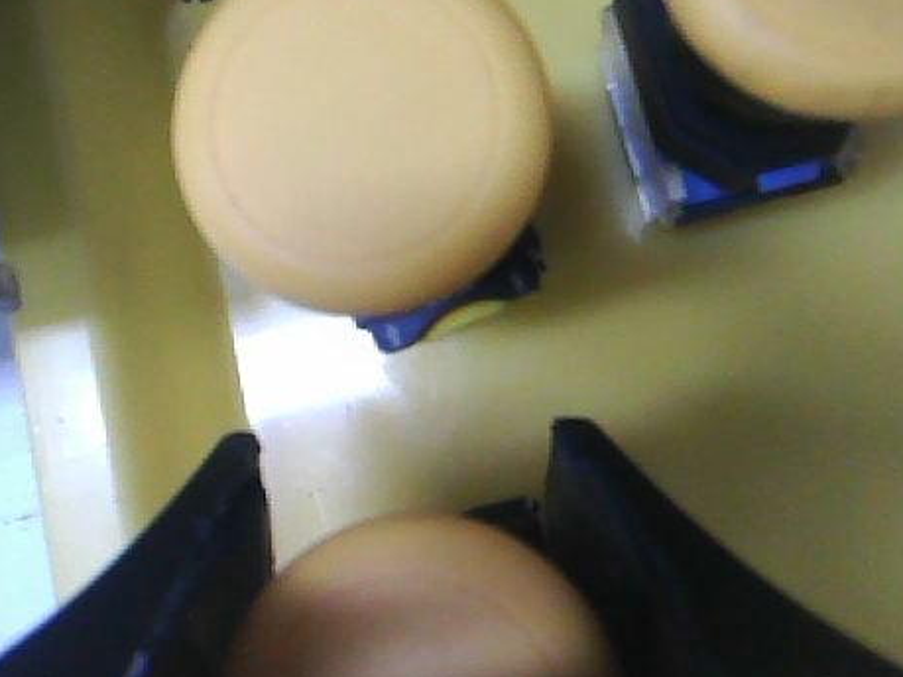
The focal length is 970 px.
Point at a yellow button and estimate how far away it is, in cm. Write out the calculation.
Position in the image: (362, 115)
Edge pixels: (174, 128), (549, 128)
Size in pixels = 549 - 174 = 375 px
Real size ~ 3.9 cm
Depth = focal length * real size / size in pixels = 970 * 3.9 / 375 = 10.1 cm
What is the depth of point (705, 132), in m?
0.143
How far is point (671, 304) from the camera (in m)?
0.167
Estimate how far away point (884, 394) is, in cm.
16.1
